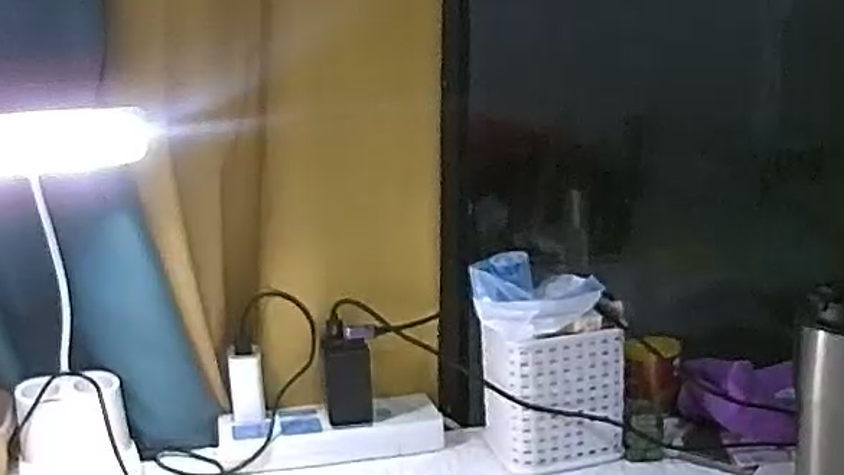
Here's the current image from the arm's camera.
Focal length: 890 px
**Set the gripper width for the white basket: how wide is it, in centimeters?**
11.0 cm.

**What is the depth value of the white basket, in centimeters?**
67.4 cm.

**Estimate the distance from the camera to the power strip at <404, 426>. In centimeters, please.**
72.2 cm.

